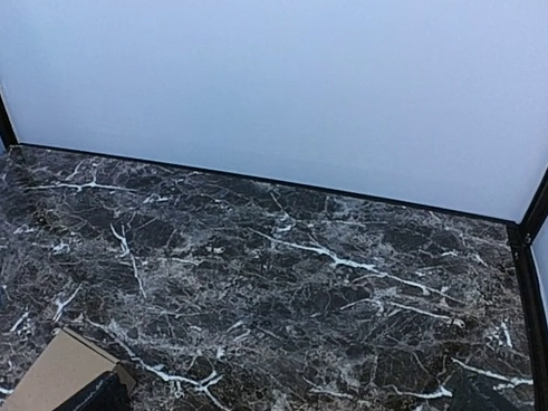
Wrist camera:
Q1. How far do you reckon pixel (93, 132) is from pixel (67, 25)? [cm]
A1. My estimate is 23.6 centimeters.

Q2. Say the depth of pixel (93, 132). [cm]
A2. Estimated at 74.7 centimeters.

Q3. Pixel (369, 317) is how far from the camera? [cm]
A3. Pixel (369, 317) sits about 45.6 centimeters away.

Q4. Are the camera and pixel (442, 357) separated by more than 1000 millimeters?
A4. no

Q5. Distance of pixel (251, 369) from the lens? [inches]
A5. Pixel (251, 369) sits about 16.0 inches away.

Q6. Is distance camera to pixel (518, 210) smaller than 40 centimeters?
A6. no

